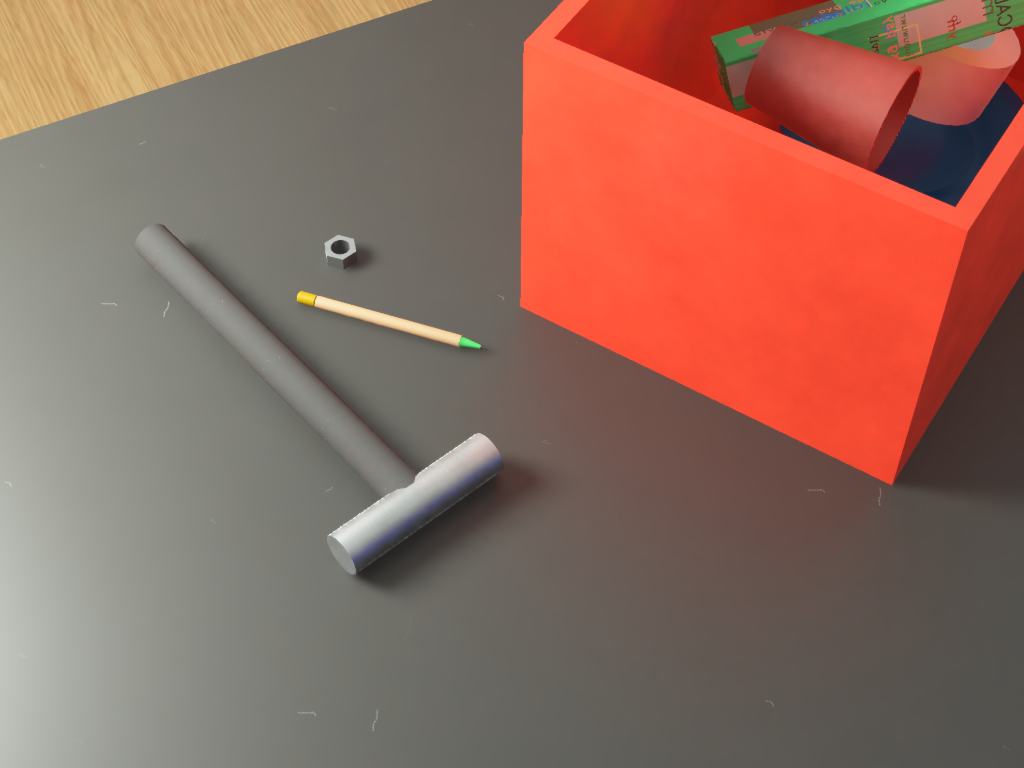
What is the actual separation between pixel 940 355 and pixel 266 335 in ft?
1.320

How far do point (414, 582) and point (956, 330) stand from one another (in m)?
0.339

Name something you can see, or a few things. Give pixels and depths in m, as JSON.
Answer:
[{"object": "cup", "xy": [833, 94], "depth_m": 1.044}, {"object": "pen", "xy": [386, 320], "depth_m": 1.130}]

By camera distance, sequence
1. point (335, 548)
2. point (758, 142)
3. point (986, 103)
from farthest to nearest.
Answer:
point (986, 103) → point (335, 548) → point (758, 142)

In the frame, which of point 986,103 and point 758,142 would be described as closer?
point 758,142

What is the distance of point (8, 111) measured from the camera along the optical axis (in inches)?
102.77

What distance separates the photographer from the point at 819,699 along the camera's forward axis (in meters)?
0.974

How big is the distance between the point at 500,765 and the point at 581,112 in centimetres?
35.7

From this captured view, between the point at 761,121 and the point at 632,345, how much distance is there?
9.21 inches

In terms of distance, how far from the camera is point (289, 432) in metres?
1.085

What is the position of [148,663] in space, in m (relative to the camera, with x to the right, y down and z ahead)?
(-0.200, 0.154, 0.986)

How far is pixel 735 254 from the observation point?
998 mm

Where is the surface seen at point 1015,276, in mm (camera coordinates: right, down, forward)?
(322, -69, 1146)

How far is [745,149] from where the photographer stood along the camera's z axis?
936mm

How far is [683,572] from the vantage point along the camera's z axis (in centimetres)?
102.4

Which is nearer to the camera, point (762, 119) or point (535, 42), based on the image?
point (535, 42)

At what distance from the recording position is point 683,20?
114.5 centimetres

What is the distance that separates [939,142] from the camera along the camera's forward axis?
1232 millimetres
